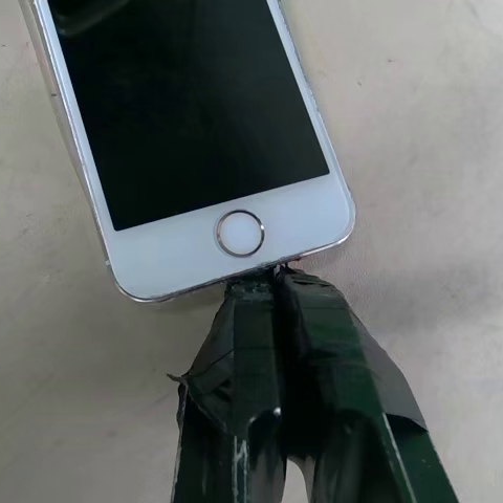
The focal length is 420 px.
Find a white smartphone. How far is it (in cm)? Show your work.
Pixel: (197, 138)
Opposite edges: (72, 158), (305, 80)
Span in pixels = √((305 − 72)² + (158 − 80)²) = 246 px
True span ≈ 6.1 cm
Depth = focal length × true span / span in pixels = 420 × 6.1 / 246 = 10.4 cm
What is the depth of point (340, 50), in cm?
11.6
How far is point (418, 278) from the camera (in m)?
0.115
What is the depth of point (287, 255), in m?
0.096
